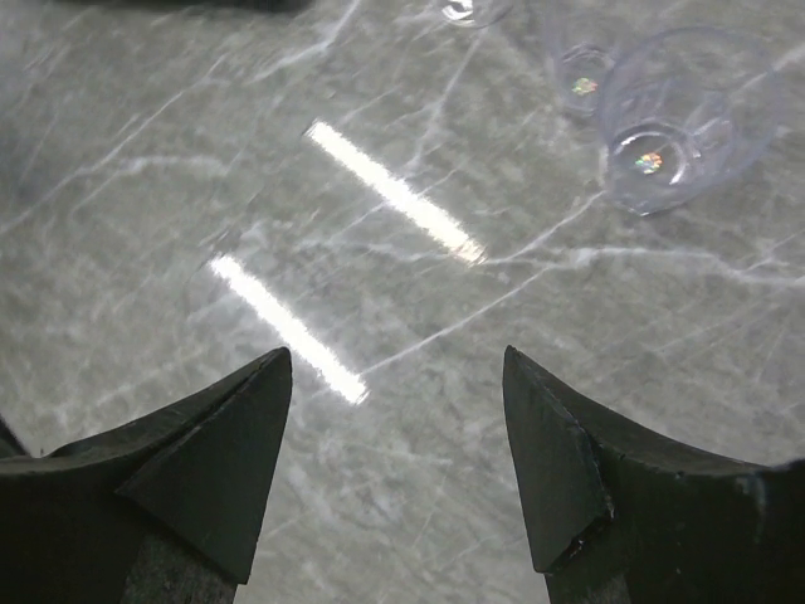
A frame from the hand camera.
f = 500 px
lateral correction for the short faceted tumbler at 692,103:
Right.
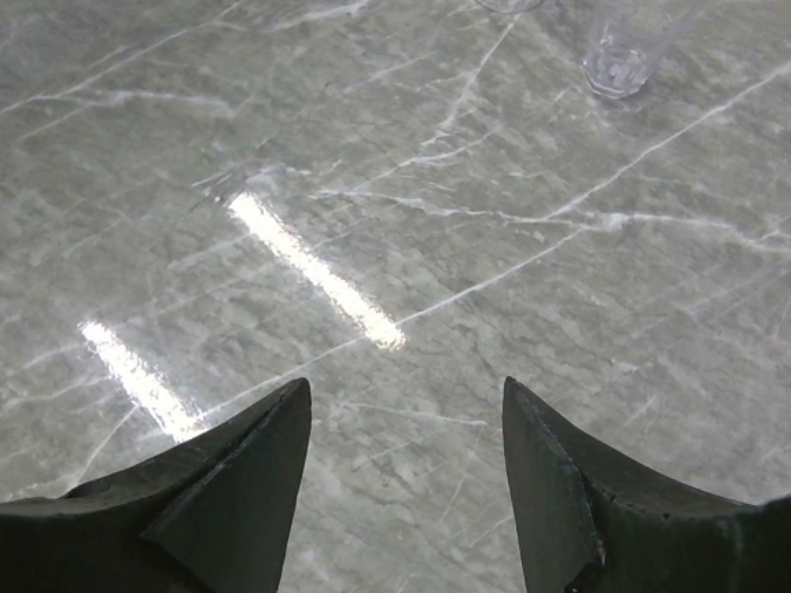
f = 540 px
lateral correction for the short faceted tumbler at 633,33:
Right.
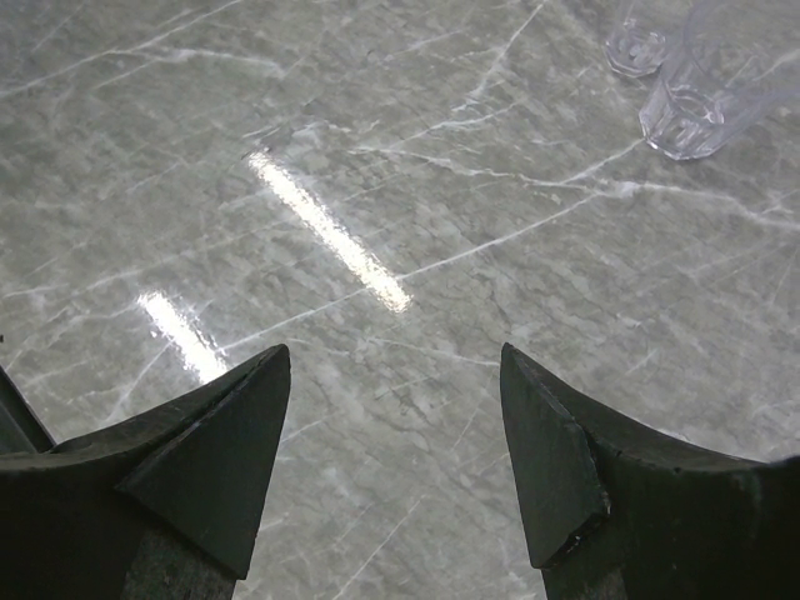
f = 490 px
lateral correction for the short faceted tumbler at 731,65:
Right.
